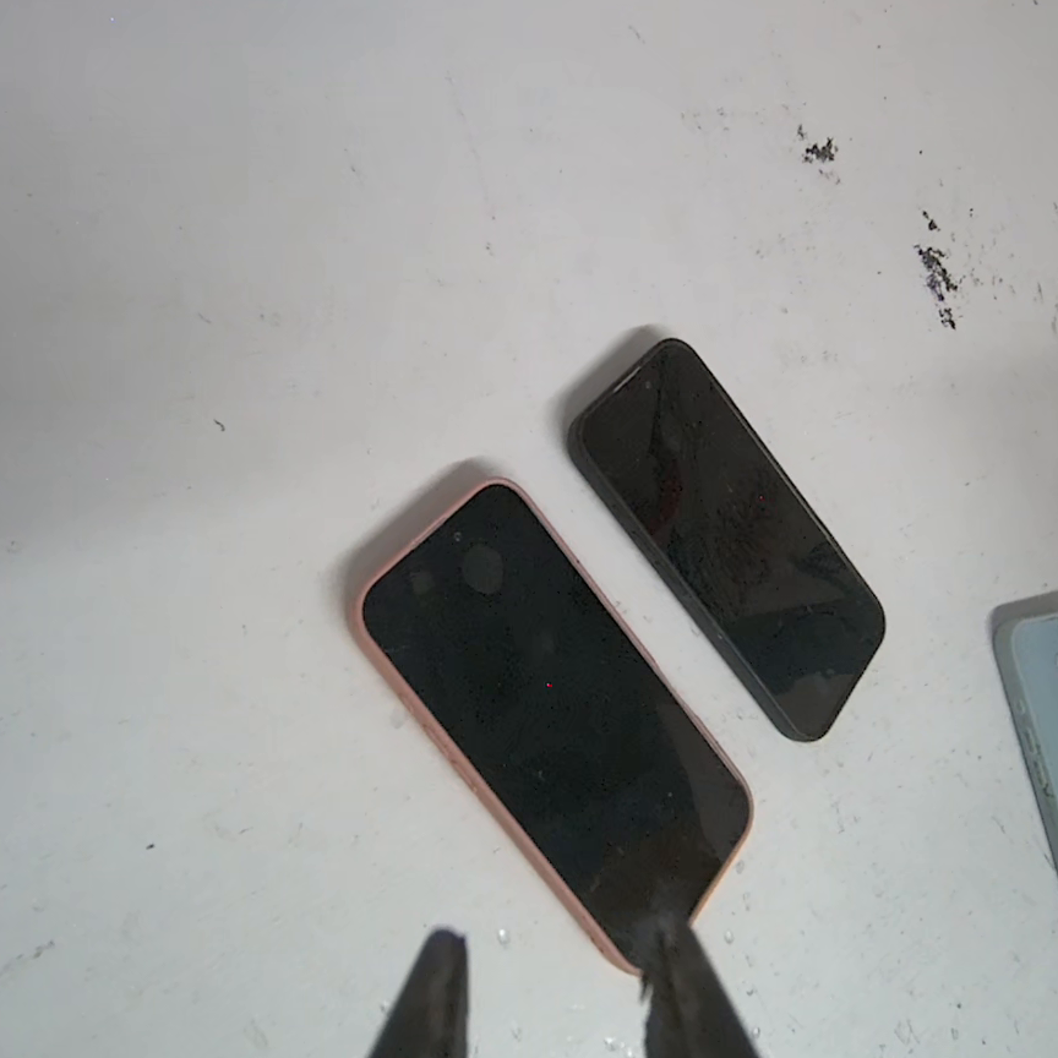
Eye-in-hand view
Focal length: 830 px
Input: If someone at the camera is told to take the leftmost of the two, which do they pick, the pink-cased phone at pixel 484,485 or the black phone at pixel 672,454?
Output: the pink-cased phone
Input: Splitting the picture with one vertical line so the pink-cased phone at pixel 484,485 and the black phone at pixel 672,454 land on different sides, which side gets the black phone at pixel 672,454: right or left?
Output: right
